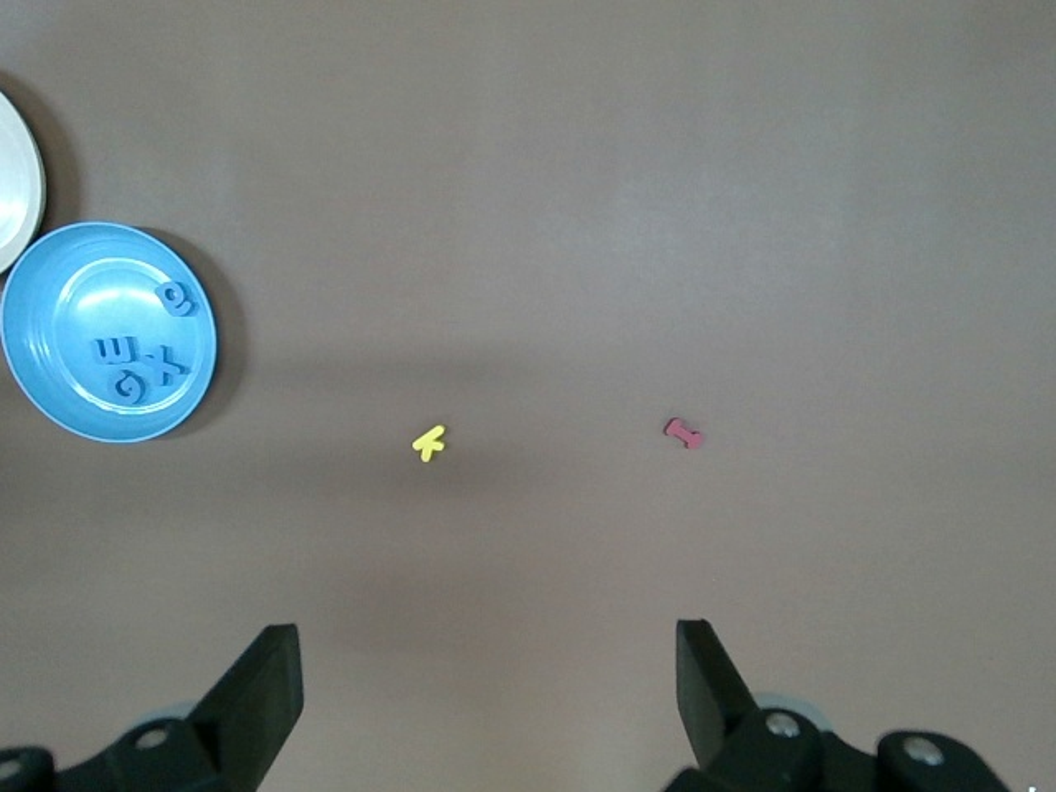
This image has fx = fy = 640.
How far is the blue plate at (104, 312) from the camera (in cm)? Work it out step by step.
Physical size ≈ 19.8 cm
Opposite edges: (108, 223), (108, 441)
Size in pixels = 441 - 223 = 218 px
Depth = focal length × physical size / size in pixels = 640 × 19.8 / 218 = 58.1 cm
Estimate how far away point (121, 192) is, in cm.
57.0
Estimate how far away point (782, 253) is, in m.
0.55
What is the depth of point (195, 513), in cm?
61.9
